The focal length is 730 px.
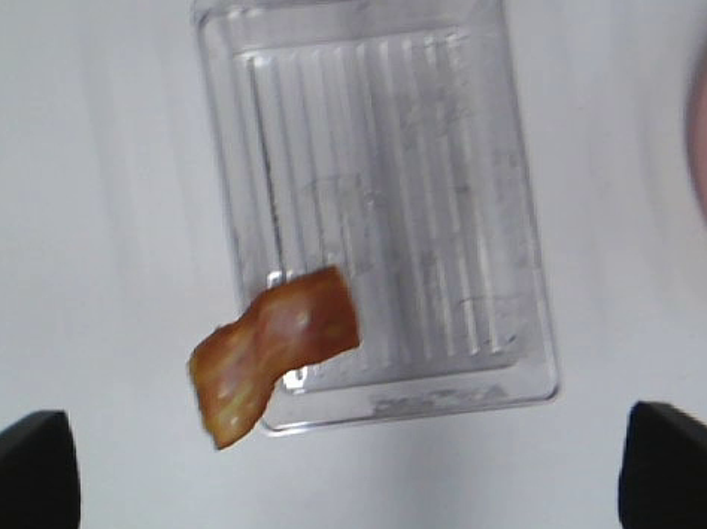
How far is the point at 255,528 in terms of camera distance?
36.2 centimetres

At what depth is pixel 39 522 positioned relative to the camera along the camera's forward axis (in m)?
0.105

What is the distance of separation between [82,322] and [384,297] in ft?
0.483

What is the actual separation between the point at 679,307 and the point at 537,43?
14.6 centimetres

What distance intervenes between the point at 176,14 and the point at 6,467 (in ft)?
0.995

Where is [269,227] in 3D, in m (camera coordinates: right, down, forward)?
(-0.041, -0.018, 0.360)

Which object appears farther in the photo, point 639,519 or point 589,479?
point 589,479

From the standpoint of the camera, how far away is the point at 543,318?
363 millimetres

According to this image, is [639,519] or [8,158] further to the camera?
[8,158]

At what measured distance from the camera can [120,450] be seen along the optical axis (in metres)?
0.360

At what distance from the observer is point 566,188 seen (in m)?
0.362

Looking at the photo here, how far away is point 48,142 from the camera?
0.358 meters

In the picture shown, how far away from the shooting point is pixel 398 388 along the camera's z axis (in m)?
0.361

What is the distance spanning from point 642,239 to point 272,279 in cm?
18.2

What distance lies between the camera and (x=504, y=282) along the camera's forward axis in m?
0.362

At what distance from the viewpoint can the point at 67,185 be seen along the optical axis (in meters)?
0.358

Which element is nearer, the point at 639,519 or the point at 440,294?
the point at 639,519

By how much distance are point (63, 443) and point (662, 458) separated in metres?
0.090

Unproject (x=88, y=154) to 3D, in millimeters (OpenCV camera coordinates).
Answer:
(-128, -54, 358)

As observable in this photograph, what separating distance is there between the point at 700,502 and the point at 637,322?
11.05 inches

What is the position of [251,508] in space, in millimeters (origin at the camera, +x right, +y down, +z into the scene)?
(-50, 120, 362)
